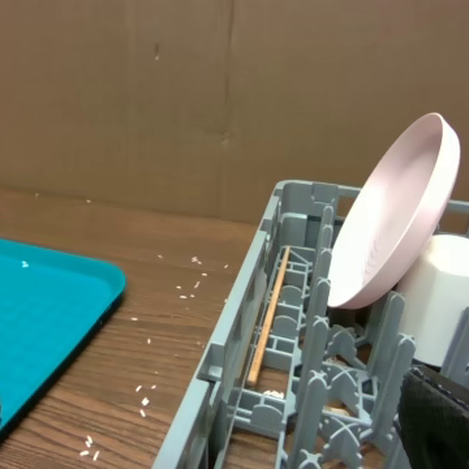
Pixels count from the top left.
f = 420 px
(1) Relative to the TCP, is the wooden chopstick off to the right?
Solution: Yep
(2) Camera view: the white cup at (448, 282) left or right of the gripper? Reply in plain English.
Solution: Hmm, right.
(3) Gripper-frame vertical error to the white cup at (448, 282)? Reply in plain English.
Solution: Go 85 millimeters down.
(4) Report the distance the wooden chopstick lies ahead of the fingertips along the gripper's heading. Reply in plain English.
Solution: 351 millimeters more.
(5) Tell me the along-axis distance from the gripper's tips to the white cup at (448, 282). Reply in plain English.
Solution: 188 millimeters.
